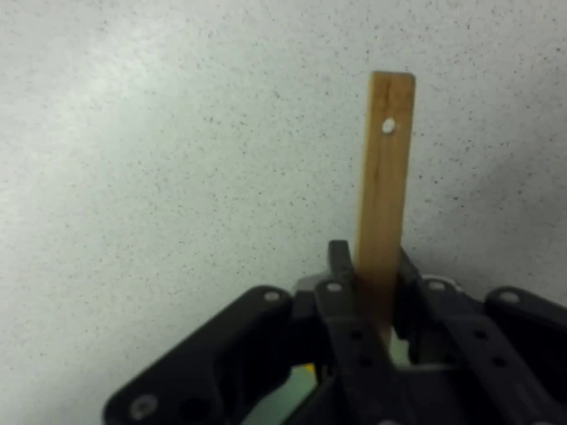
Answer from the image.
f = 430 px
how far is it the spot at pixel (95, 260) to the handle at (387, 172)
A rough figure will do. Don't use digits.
Two hundred ninety-five millimetres.
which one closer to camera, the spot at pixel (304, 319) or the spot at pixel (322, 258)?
The spot at pixel (304, 319).
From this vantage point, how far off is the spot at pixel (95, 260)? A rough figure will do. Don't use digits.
Three hundred fifty-five millimetres.
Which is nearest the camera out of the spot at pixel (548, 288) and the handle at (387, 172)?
The handle at (387, 172).
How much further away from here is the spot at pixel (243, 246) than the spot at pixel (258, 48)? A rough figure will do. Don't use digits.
Fifty-two millimetres.
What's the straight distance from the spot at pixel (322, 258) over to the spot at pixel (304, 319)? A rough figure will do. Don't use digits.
Two hundred seven millimetres.
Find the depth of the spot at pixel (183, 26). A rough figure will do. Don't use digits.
Two hundred eighty-one millimetres.
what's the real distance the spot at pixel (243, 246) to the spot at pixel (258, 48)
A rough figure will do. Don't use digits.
One hundred forty-three millimetres.
